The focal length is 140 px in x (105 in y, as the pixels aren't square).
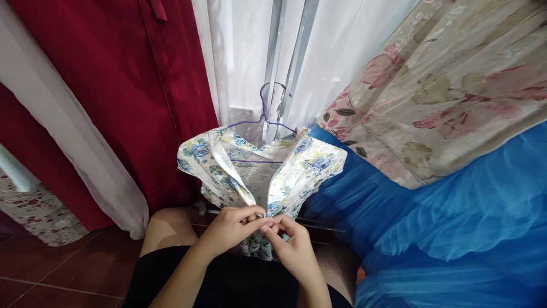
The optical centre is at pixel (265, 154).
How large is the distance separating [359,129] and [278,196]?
32.5 centimetres

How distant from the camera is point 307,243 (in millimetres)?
237

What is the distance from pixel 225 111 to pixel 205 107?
0.283ft

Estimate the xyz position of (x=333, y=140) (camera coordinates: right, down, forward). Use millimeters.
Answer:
(237, -64, 478)

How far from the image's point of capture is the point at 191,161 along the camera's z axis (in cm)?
32.7

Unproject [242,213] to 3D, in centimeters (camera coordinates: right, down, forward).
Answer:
(-4.0, 13.5, 23.3)

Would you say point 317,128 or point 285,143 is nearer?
point 285,143

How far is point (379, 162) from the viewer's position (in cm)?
31.5

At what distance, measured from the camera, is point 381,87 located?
14.39 inches

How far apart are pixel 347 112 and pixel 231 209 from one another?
0.473 meters

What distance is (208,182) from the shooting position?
342 millimetres

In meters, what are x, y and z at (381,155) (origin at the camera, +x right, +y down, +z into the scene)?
(0.266, 0.005, 0.314)

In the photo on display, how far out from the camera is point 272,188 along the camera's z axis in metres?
0.269

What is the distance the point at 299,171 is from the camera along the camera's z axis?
0.286m

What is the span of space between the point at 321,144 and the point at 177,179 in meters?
0.572

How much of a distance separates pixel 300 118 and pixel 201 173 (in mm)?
464

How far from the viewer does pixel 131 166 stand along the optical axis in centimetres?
36.4

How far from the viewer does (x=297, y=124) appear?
591 millimetres

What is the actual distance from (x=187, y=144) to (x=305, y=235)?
340 millimetres

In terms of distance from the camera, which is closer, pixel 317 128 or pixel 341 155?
pixel 341 155
